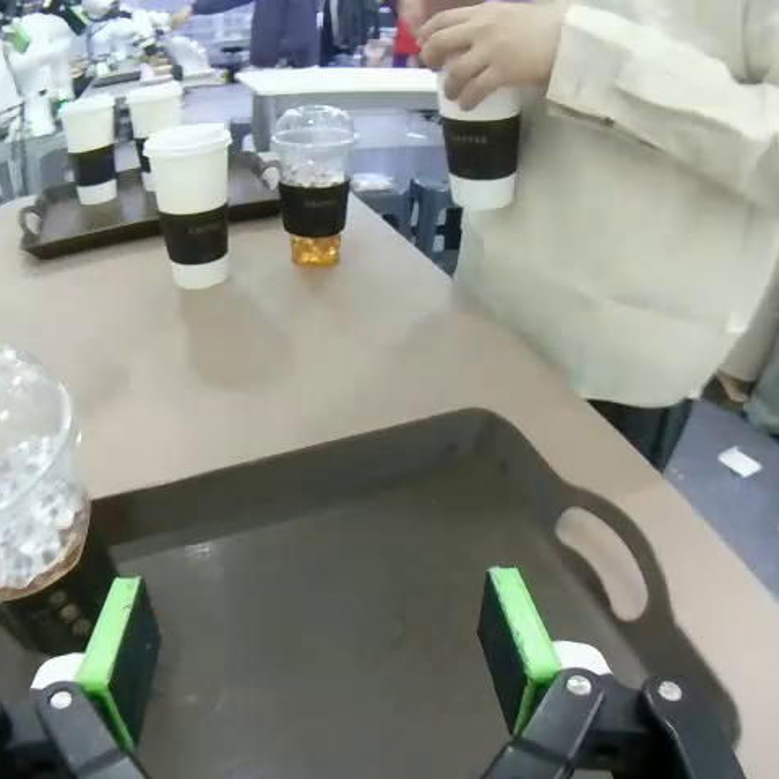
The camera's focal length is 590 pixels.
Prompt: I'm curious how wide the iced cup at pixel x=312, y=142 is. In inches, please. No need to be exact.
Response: Around 3in, I'd say.

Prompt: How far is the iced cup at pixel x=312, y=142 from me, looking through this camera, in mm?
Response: Estimated at 559mm.

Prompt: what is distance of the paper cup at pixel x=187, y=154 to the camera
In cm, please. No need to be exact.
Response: 50cm, roughly.

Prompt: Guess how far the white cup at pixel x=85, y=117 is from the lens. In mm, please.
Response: Somewhere near 724mm.

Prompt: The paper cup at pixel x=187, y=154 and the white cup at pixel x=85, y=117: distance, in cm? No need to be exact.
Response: About 38cm apart.

